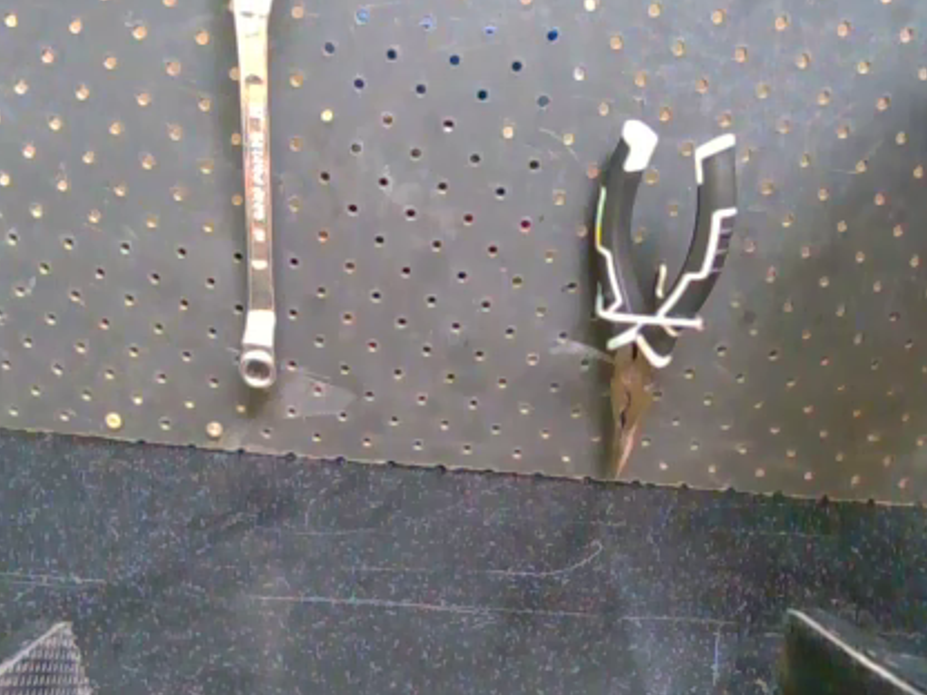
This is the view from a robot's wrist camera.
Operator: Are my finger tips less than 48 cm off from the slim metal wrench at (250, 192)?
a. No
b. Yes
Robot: b
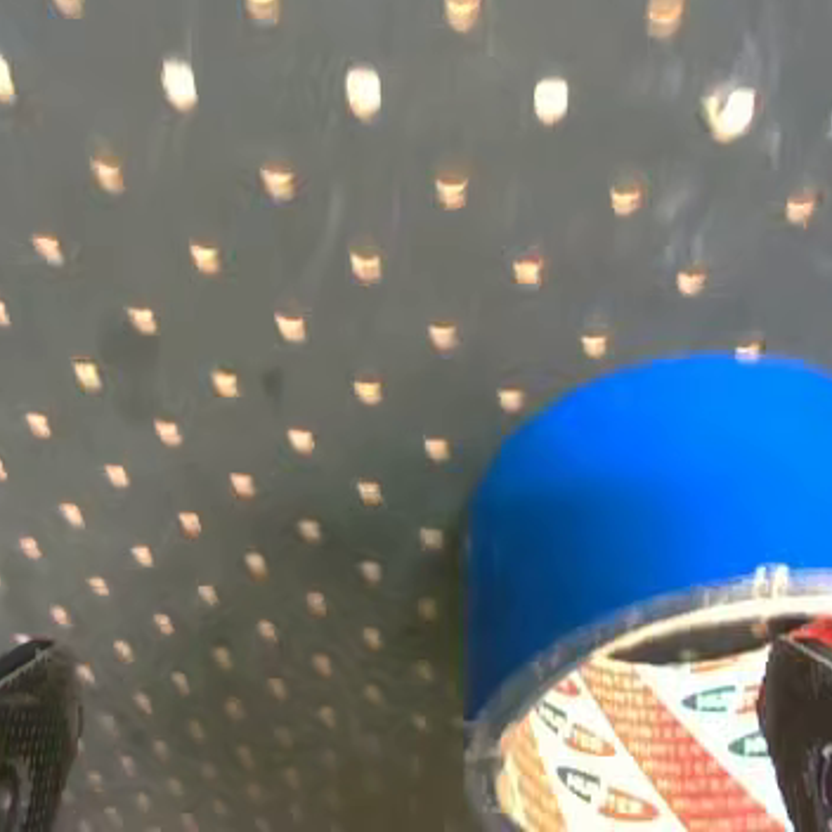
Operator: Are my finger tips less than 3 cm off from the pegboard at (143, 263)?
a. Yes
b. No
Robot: b
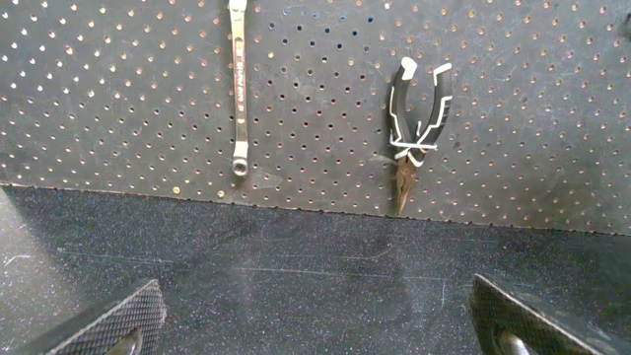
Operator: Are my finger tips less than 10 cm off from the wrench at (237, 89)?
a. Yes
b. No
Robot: b
